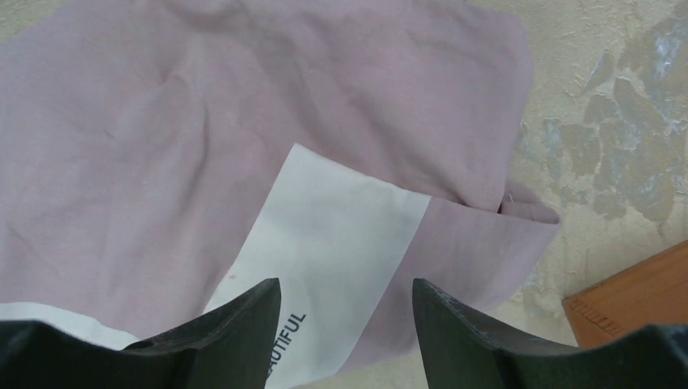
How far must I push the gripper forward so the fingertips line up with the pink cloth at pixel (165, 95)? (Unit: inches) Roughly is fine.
3 in.
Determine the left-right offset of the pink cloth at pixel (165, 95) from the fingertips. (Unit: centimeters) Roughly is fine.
9 cm left.
